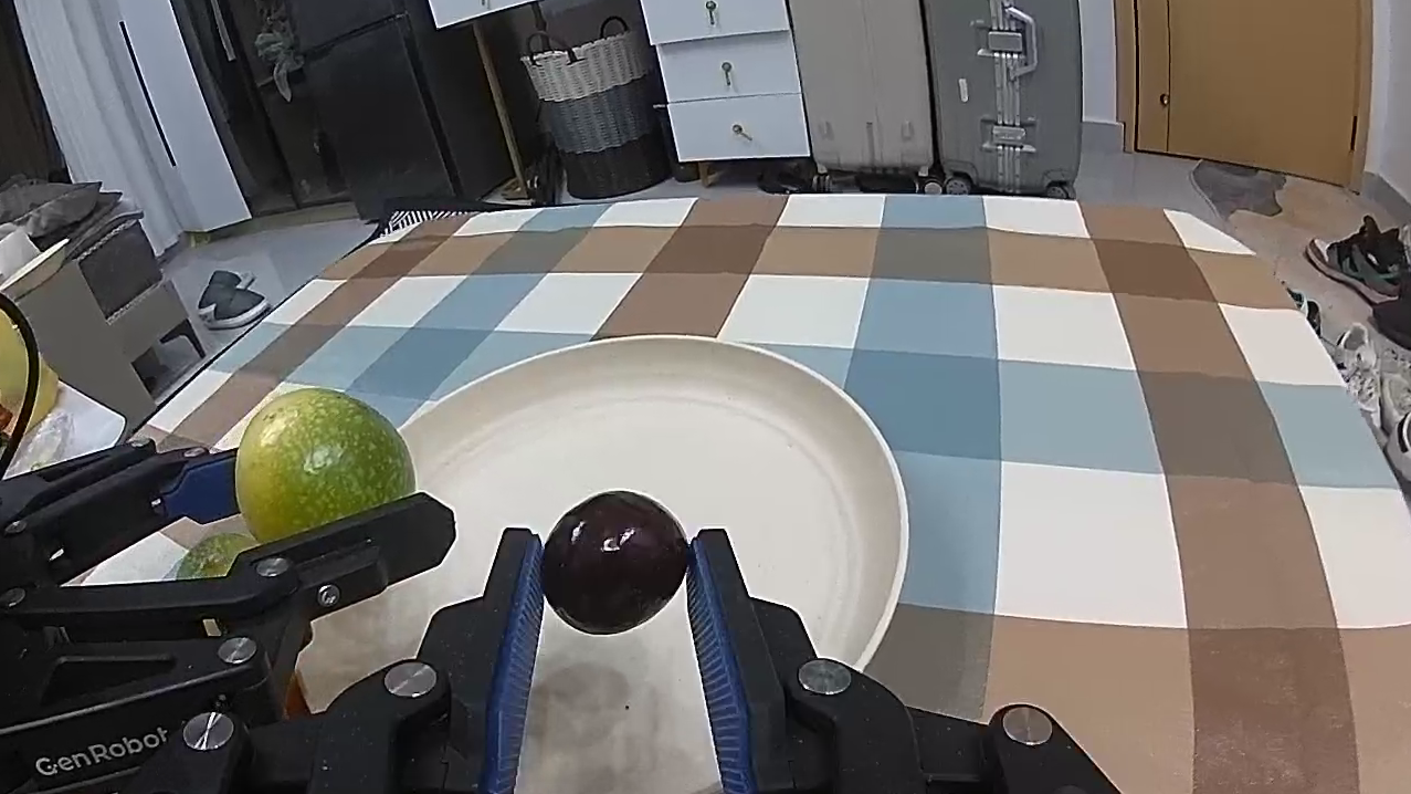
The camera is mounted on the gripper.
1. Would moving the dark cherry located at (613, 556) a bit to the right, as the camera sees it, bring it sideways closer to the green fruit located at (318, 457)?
No.
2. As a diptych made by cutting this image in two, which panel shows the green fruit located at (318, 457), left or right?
Left.
